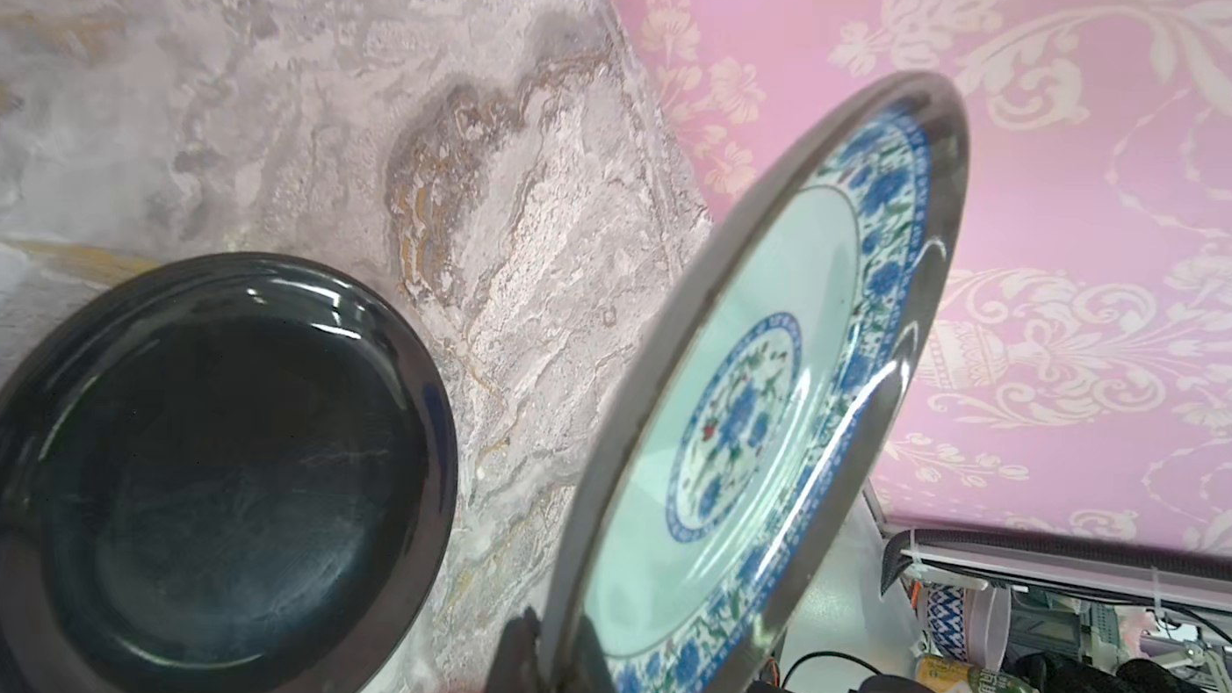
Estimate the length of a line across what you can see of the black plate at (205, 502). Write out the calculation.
Real size ≈ 14.7 cm
Opposite edges: (35, 350), (365, 681)
Size in the image = √((365 − 35)² + (681 − 350)²) = 467 px
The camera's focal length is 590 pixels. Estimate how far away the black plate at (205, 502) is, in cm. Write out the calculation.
Depth = focal length × real size / size in the image = 590 × 14.7 / 467 = 18.6 cm
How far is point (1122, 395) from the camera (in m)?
0.470
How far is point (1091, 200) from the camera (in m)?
0.392
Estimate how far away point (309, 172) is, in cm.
23.3
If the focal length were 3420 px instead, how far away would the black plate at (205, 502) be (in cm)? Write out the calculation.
Depth = focal length × real size / size in the image = 3420 × 14.7 / 467 = 107.7 cm
